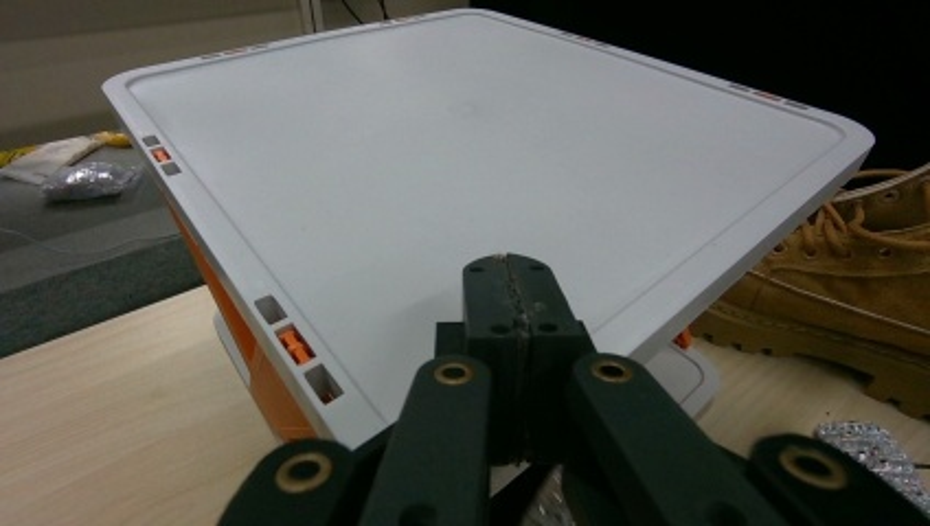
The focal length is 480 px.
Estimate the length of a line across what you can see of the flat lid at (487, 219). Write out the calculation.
True size ≈ 20.9 cm
Edge pixels: (203, 248), (840, 185)
Apparent size = √((840 − 203)² + (248 − 185)²) = 640 px
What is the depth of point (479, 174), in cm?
16.4
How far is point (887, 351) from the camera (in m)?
0.279
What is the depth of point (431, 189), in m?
0.157
